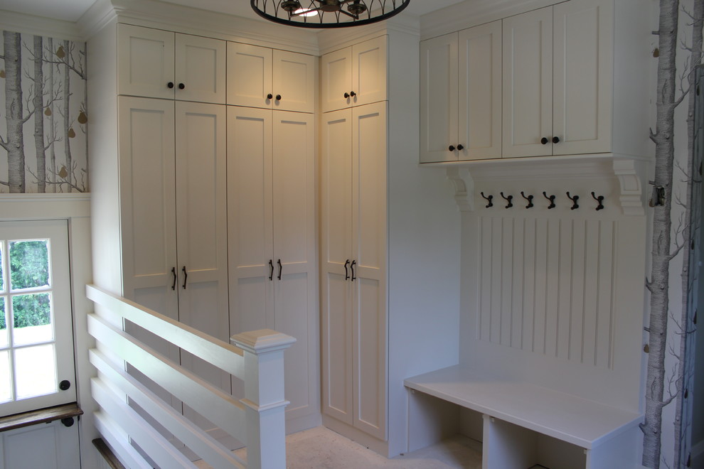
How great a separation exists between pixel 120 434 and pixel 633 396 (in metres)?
2.51

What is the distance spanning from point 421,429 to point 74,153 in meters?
2.52

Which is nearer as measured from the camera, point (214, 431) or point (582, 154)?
point (582, 154)

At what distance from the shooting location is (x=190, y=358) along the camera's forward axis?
300 cm

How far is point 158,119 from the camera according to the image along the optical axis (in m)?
2.84

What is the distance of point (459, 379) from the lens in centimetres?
311

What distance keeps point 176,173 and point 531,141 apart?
1.78 metres

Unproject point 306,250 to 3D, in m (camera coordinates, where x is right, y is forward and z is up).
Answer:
(-0.28, 3.38, -0.10)

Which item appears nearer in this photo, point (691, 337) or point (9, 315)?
point (691, 337)

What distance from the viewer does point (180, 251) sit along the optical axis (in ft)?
9.67

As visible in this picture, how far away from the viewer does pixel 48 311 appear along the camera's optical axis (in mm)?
3123

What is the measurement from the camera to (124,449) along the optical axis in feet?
9.14

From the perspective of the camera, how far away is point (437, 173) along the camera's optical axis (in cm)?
318

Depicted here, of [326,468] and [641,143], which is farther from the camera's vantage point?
[326,468]

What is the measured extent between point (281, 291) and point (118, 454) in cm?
121

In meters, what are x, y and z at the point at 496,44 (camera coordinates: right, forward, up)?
(0.71, 2.72, 0.93)

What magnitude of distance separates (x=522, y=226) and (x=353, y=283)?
0.99m

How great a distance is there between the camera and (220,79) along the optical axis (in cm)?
302

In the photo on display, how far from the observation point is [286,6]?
1.67m

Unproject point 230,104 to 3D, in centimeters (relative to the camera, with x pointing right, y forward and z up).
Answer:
(-67, 306, 71)

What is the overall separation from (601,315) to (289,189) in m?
1.81
